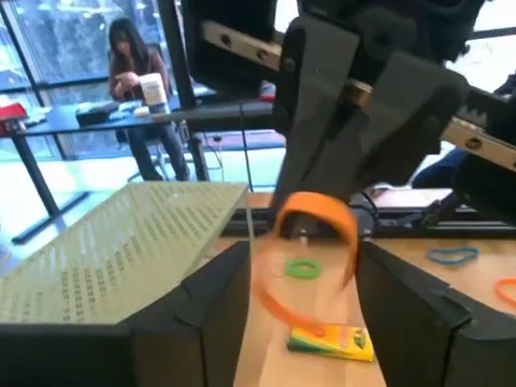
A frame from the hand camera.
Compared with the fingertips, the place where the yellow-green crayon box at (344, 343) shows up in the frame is lower.
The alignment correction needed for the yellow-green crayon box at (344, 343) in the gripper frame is 0.07 m to the right and 0.24 m down.
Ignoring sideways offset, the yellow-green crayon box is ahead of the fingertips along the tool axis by 0.22 m.
